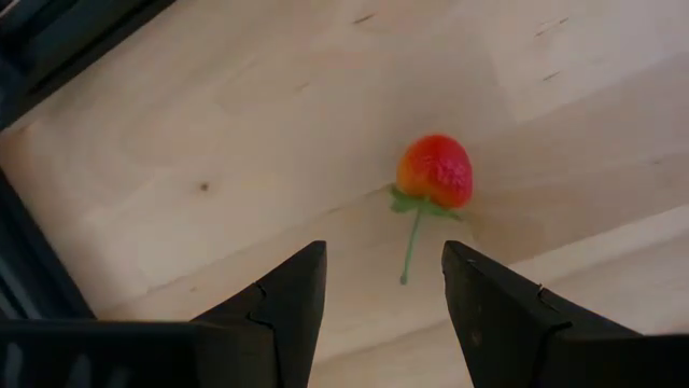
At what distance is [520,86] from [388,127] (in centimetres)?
4.7

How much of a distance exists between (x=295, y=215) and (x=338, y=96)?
0.051m

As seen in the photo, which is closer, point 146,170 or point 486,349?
point 486,349

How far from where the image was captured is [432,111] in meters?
0.126

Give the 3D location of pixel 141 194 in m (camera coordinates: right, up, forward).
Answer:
(-0.093, 0.002, 0.156)

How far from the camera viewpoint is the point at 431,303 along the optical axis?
14.4cm

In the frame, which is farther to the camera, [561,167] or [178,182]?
[178,182]

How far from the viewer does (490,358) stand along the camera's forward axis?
0.071 meters

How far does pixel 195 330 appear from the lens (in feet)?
0.119

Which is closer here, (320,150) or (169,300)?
(320,150)

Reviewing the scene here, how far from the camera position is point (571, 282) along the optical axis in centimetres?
13.2

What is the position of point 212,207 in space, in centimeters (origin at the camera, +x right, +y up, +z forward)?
(-5.9, -0.4, 15.1)

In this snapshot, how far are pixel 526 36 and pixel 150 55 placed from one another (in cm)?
14.1

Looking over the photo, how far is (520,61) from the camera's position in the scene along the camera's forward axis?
11.7 centimetres

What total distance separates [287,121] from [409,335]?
10.3 centimetres

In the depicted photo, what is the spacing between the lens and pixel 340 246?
0.145m

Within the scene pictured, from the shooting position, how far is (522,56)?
0.116 meters
